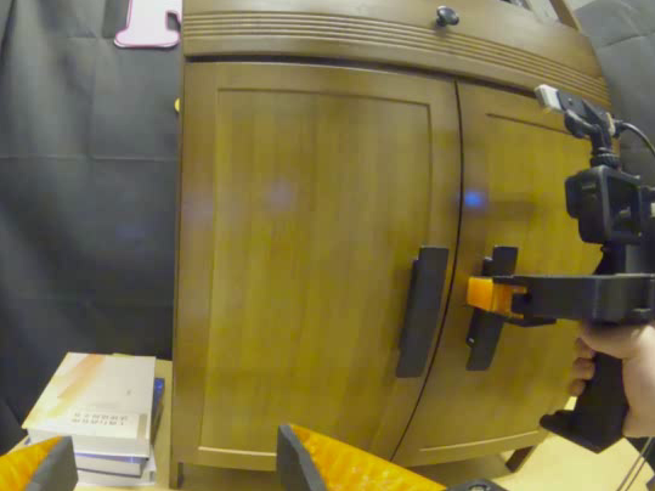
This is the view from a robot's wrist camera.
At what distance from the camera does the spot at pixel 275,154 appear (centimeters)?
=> 36.9 cm.
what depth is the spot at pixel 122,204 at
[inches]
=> 32.1 in.
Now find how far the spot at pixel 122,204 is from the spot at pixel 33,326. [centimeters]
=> 42.0 cm.
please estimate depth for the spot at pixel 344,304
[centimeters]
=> 40.8 cm.
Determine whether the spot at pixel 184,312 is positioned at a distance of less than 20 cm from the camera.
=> No.
